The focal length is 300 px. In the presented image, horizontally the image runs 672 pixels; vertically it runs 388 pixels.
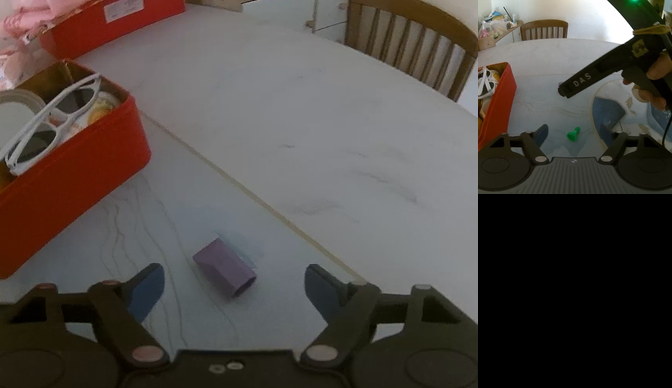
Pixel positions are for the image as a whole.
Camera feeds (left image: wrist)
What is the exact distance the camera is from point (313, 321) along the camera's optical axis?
0.524 feet

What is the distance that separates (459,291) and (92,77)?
1.119ft

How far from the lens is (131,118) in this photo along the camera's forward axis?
0.679 feet

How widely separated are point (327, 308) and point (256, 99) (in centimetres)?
24.4

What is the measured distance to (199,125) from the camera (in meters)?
0.277

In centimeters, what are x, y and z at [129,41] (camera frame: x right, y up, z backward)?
(-19.0, 26.8, -44.4)

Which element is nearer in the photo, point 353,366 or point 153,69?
point 353,366

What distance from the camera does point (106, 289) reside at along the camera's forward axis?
87 millimetres

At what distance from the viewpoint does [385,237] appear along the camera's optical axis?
19.3 cm

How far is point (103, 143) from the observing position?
7.79 inches

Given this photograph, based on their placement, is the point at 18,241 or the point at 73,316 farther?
the point at 18,241

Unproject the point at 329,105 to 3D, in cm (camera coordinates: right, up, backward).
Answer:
(9.5, 9.4, -29.2)

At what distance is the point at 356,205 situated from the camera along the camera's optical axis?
21.1 centimetres

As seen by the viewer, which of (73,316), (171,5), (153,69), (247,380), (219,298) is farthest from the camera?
(171,5)

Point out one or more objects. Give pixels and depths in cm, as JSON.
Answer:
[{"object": "purple block", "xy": [224, 272], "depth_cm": 16.9}, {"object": "tape roll", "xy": [6, 120], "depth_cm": 18.4}, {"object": "wooden chair", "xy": [412, 41], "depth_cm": 73.2}]

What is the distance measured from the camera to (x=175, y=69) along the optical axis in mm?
358

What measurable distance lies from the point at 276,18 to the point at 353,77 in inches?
15.32

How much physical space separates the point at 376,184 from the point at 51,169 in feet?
0.804
